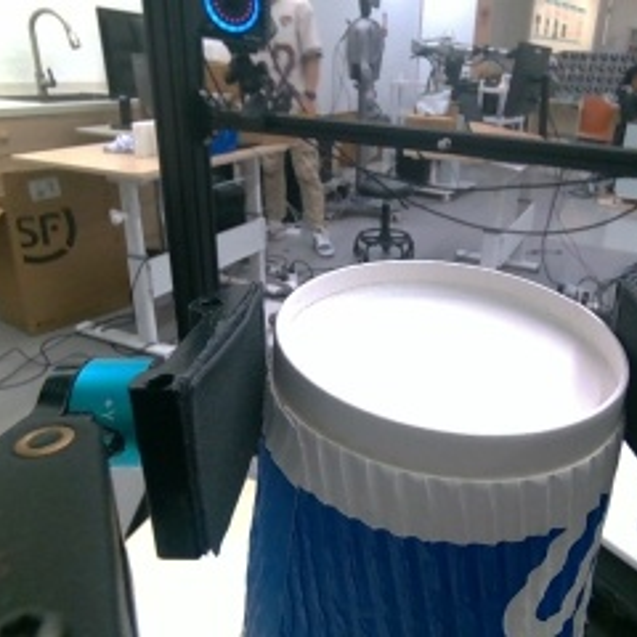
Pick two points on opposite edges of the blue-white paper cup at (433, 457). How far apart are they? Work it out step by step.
Actual size ≈ 5.3 cm
Opposite edges: (267, 440), (610, 477)
Size in pixels = √((610 − 267)² + (477 − 440)²) = 345 px
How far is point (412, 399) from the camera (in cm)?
8.4
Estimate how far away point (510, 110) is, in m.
2.725
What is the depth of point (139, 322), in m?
2.221
